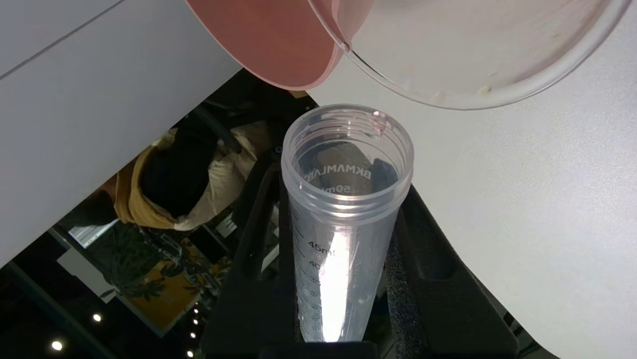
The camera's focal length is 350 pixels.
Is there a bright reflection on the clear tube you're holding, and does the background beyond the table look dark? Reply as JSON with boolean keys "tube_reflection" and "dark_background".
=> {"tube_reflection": true, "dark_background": true}
At what distance from the camera does point [130, 290] appear? In millimeters, please.
=> Approximately 2982 millimeters
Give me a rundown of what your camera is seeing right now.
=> A clear, open tube with a threaded rim is held between my dark gripper fingers. Beyond it, a pink container and a clear round container sit on a white surface. Past the edge of that surface is a darker room with a tan and black bag-like item, greenery and small bright lights.
Tell me if point [472, 159] is nearer to the camera than 400 millimeters. (yes/no)
=> Yes
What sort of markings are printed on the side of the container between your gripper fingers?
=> White lettering and dark graduation marks
Which is the more faraway one, the pink bowl seen at [265, 32] or point [4, 319]?
=> Point [4, 319]
